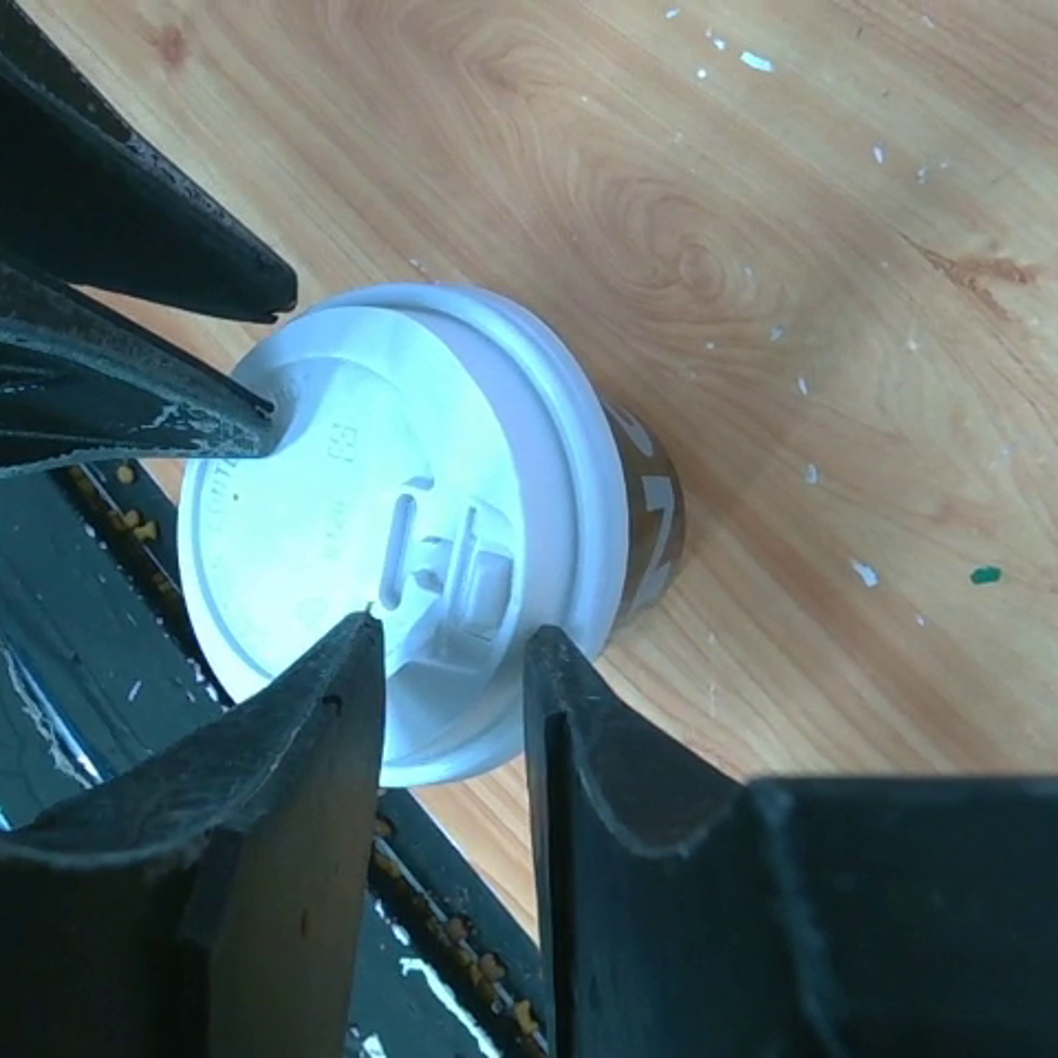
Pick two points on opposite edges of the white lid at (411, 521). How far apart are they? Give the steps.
Physical span ≈ 6.5 cm
Opposite edges: (279, 444), (604, 635)
Apparent span = √((604 − 279)² + (635 − 444)²) = 377 px
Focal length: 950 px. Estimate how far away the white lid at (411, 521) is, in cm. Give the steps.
Depth = focal length × physical span ÷ apparent span = 950 × 6.5 ÷ 377 = 16.4 cm
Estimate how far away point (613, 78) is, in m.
0.244
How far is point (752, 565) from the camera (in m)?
0.233
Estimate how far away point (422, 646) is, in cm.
15.2
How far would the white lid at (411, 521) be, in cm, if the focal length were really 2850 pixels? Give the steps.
Depth = focal length × physical span ÷ apparent span = 2850 × 6.5 ÷ 377 = 49.1 cm
